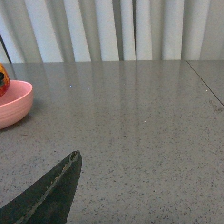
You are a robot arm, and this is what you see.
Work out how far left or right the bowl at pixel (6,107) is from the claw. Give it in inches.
8.3 in left
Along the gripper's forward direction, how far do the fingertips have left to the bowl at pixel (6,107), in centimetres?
17.7 cm
